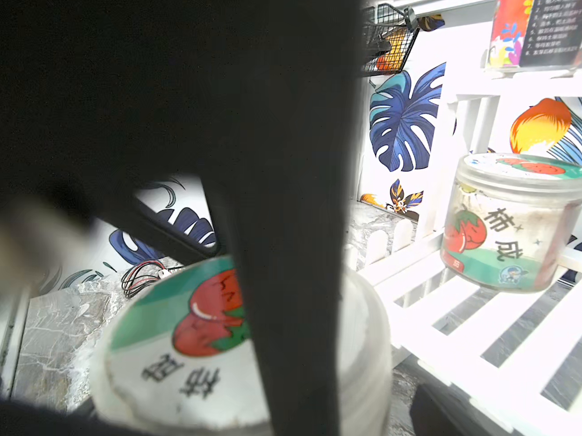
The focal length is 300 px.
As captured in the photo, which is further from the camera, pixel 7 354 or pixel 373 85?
pixel 373 85

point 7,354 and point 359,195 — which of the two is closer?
point 7,354

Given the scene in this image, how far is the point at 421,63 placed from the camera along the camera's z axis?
640 millimetres

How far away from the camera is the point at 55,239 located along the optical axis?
59 millimetres

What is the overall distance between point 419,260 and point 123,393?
10.72 inches

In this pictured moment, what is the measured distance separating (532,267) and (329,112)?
0.934 feet

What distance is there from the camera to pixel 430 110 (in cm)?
64.4

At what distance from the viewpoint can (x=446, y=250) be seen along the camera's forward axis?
282 mm

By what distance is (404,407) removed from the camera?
0.997 feet

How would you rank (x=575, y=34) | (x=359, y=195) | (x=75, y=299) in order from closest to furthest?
(x=575, y=34), (x=75, y=299), (x=359, y=195)

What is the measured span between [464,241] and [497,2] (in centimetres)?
16.4

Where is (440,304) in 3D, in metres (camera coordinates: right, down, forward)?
(0.114, 0.062, 0.239)

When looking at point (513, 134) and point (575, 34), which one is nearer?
point (575, 34)

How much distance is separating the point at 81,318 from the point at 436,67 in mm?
735

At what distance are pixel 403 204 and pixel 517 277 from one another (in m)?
0.495

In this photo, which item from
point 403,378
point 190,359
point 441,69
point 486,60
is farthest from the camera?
point 441,69

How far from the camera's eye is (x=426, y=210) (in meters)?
0.294

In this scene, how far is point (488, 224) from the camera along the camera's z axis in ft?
0.802

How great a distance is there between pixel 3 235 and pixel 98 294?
0.491m

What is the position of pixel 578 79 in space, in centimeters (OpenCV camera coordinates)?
(16.7, -7.5, 19.2)

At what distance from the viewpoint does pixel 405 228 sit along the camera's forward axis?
28.4cm

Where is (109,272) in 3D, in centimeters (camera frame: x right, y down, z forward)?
(-31.3, 8.7, 49.5)

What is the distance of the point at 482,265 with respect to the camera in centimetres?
25.6
